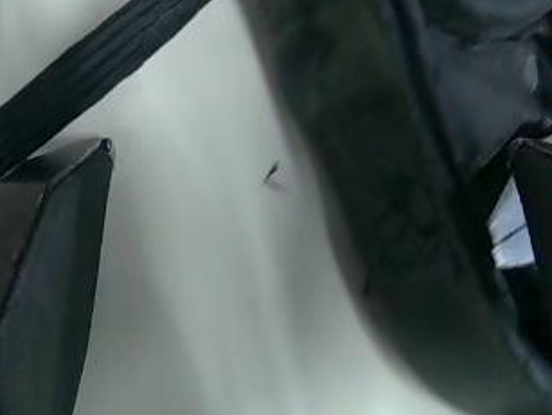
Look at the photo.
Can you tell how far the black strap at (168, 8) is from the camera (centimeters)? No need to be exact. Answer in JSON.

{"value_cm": 9}

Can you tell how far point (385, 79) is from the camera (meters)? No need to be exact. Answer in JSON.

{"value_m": 0.10}

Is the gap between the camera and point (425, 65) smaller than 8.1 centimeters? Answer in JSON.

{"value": false}

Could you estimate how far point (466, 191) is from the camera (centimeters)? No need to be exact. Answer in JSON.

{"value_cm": 10}

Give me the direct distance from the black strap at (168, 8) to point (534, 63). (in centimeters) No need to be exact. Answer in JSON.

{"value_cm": 7}

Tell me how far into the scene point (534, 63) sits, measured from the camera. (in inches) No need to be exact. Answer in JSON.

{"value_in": 5}

